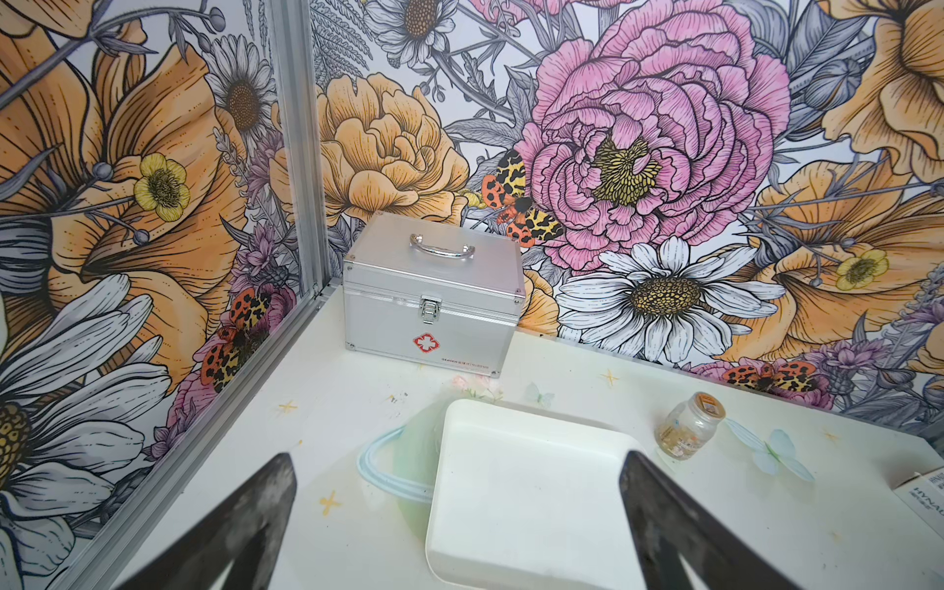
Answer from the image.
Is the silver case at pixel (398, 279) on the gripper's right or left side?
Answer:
left
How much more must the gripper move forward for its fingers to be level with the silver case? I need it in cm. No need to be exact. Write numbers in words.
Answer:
thirty-four centimetres
